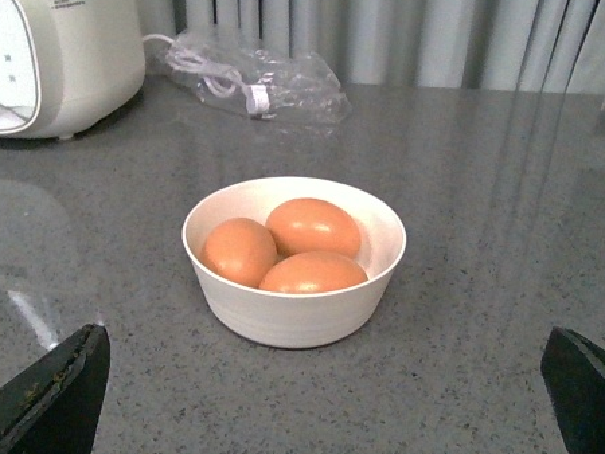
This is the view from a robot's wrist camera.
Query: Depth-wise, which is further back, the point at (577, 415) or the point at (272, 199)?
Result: the point at (272, 199)
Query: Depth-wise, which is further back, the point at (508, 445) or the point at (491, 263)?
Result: the point at (491, 263)
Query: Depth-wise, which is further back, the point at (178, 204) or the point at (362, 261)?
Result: the point at (178, 204)
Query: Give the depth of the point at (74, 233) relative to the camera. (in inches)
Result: roughly 14.2 in
